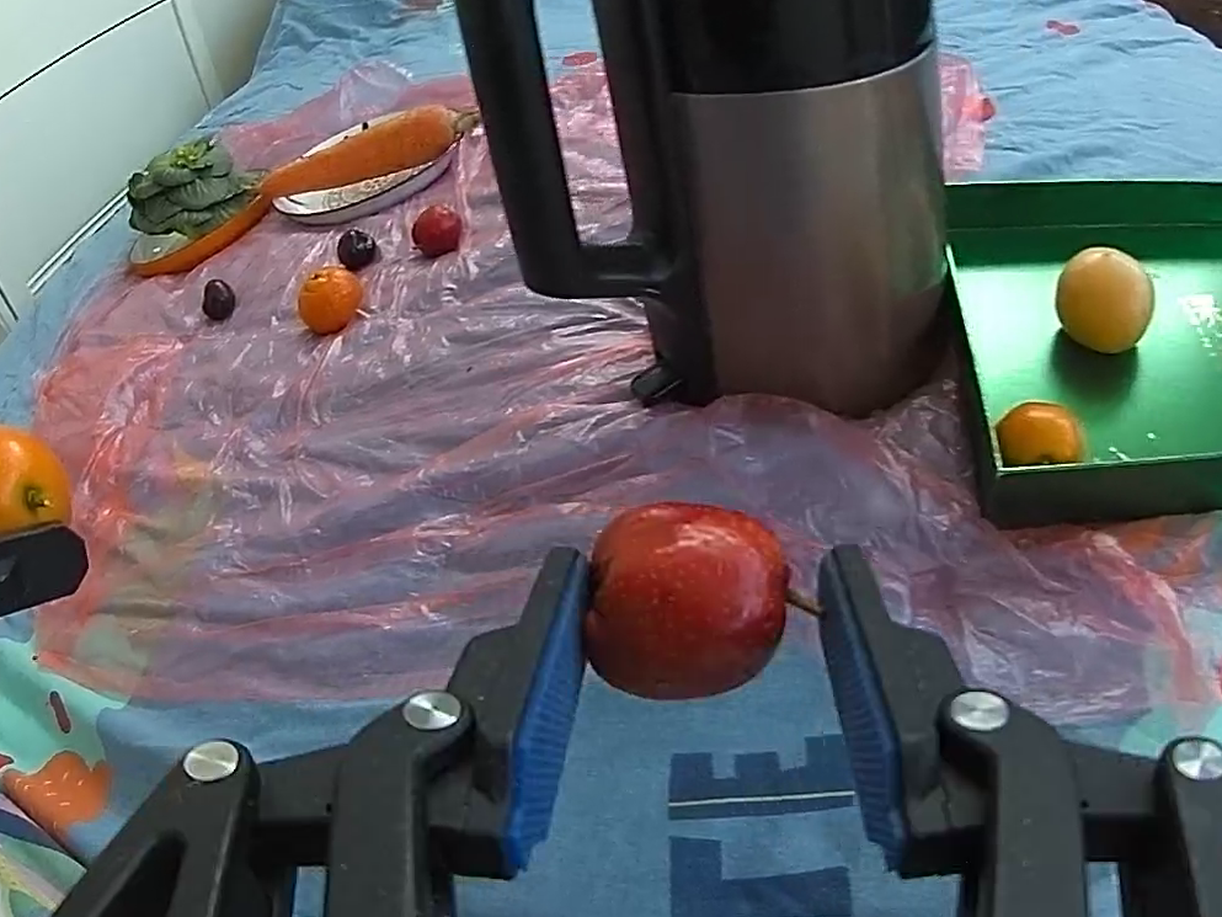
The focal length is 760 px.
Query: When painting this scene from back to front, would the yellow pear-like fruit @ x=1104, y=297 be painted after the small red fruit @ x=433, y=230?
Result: Yes
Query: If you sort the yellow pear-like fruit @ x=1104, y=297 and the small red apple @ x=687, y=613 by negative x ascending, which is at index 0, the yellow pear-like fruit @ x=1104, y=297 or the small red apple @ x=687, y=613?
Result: The yellow pear-like fruit
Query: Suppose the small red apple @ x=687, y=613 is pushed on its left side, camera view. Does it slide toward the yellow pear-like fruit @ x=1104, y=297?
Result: Yes
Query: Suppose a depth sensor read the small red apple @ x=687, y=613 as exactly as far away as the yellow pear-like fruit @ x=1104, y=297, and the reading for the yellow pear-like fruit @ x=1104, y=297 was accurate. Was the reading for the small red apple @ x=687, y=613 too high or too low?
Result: Too high
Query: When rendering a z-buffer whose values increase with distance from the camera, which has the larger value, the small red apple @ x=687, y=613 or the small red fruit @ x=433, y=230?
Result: The small red fruit
